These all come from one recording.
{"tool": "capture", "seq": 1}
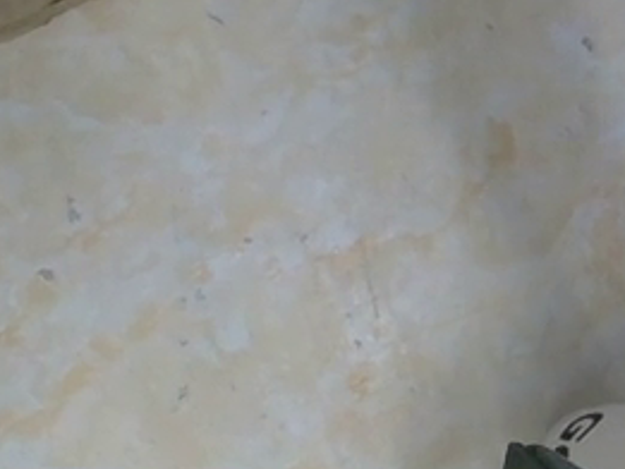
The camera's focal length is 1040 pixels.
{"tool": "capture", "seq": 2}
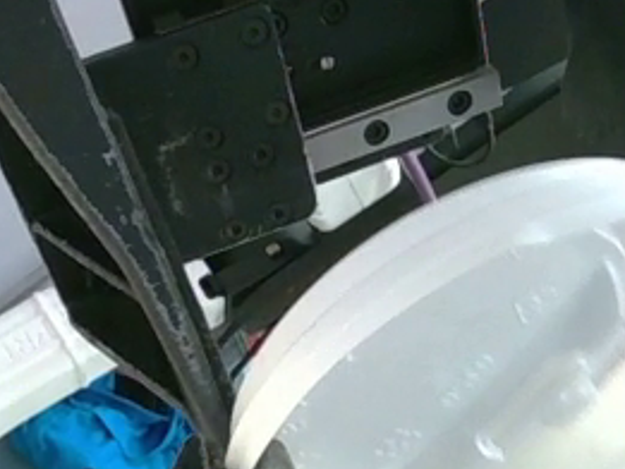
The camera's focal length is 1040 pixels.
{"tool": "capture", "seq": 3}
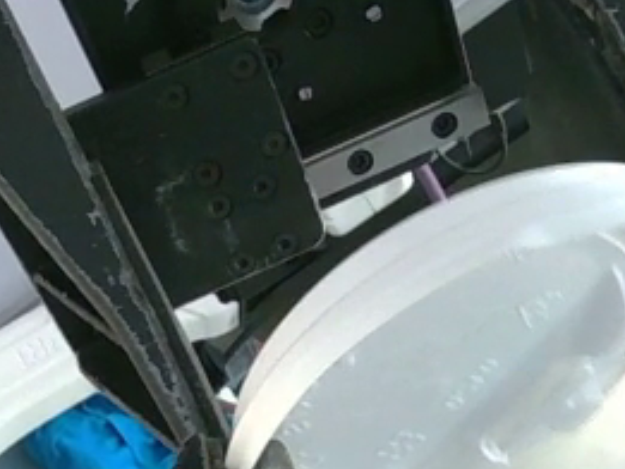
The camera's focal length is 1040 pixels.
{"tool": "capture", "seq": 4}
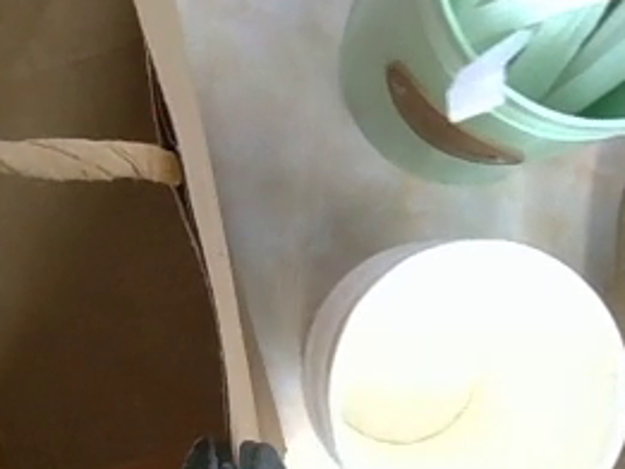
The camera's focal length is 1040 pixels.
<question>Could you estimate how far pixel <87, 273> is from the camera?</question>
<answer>42.4 cm</answer>
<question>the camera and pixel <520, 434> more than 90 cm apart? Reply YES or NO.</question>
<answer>NO</answer>
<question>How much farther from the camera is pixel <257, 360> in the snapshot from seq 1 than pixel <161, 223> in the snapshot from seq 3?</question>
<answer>18.9 cm</answer>
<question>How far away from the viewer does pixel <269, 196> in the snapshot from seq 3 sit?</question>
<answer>21.8 cm</answer>
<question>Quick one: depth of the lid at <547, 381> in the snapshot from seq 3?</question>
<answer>17.5 cm</answer>
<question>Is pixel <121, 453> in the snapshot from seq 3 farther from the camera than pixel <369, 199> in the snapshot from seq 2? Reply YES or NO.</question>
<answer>YES</answer>
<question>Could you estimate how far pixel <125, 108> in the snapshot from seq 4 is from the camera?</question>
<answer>43.0 cm</answer>
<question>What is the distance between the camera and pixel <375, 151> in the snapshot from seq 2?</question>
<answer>23.3 cm</answer>
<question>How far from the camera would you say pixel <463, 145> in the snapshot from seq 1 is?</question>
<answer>43.0 cm</answer>
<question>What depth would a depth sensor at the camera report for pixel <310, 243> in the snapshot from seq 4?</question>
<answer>45.6 cm</answer>
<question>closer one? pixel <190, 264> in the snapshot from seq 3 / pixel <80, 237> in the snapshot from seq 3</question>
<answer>pixel <80, 237> in the snapshot from seq 3</answer>
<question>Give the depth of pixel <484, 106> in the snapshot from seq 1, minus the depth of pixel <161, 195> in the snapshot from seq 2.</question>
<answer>21.5 cm</answer>
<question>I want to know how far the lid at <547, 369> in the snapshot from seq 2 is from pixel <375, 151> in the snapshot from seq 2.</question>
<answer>7.6 cm</answer>
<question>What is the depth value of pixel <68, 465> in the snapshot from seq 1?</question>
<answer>38.1 cm</answer>
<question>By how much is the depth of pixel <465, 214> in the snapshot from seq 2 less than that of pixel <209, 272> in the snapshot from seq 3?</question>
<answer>9.9 cm</answer>
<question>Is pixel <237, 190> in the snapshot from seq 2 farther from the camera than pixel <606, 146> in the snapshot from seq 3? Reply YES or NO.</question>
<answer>YES</answer>
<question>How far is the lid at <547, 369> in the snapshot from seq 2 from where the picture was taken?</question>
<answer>17.4 cm</answer>
